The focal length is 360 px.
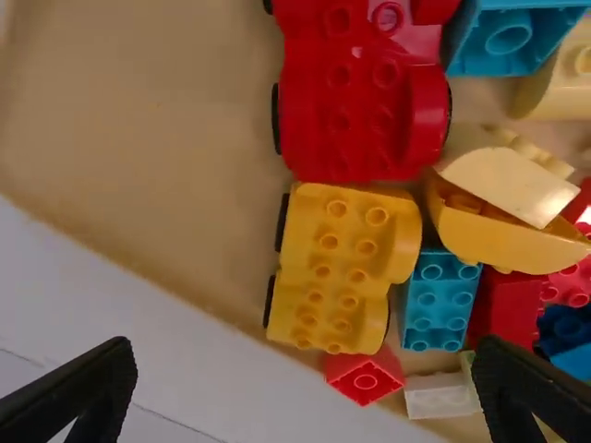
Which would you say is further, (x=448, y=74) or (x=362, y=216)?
(x=362, y=216)

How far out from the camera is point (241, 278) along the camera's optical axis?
204 millimetres

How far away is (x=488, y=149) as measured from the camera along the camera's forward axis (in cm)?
12.4

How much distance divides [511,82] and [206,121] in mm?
127

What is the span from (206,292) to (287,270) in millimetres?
70

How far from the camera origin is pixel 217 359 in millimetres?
246

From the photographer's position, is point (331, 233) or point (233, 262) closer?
point (331, 233)

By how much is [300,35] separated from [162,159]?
0.088 metres

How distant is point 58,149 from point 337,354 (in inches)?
7.25

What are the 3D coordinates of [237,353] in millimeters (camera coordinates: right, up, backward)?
(-44, -87, -241)

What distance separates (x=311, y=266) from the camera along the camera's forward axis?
16.1cm

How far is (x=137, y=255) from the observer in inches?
7.77

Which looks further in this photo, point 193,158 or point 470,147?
point 193,158

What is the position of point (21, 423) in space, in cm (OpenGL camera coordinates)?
(-4.6, -3.2, -5.8)

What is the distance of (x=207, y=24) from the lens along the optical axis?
0.137 m

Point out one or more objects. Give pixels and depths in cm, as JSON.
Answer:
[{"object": "yellow curved block", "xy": [508, 235], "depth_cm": 14.3}, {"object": "teal brick", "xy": [441, 304], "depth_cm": 17.4}]

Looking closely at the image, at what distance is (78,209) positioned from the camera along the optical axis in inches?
7.15

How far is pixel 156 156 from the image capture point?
167 mm
